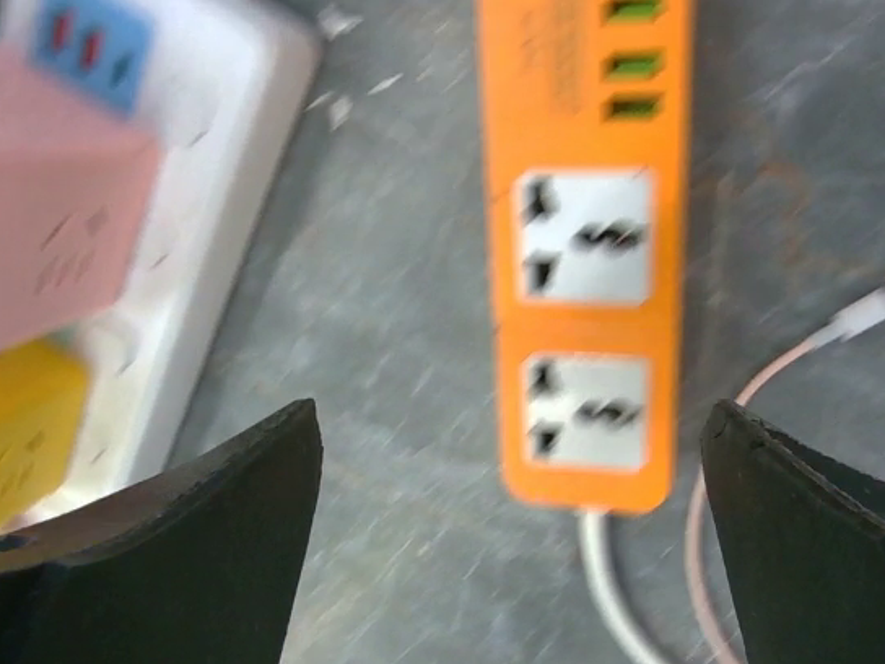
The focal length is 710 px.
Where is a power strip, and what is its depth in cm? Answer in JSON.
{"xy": [586, 2], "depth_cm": 16.1}
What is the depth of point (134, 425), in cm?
23.6
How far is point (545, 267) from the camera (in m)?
0.18
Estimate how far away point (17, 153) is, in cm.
15.6
